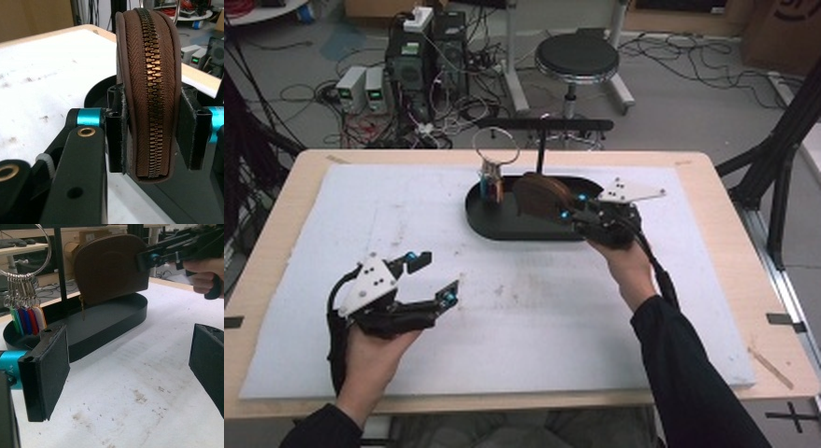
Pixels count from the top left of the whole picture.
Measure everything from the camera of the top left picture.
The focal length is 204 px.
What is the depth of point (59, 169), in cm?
5.6
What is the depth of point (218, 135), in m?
0.08
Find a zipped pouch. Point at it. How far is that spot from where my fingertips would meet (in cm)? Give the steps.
Where the fingertips would meet: pixel (150, 123), depth ≈ 11.2 cm
Zipped pouch: pixel (148, 93), depth ≈ 9.5 cm
Ahead = object depth - fingertip depth = 9.5 - 11.2 = -1.7 cm
Right of the fingertips ≈ -0.2 cm
Down from the fingertips ≈ -1.5 cm
Straight-line distance = √(ahead² + right² + down²) = √((-1.7)² + (-0.2)² + (-1.5)²) = 2.3 cm
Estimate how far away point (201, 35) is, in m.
2.37
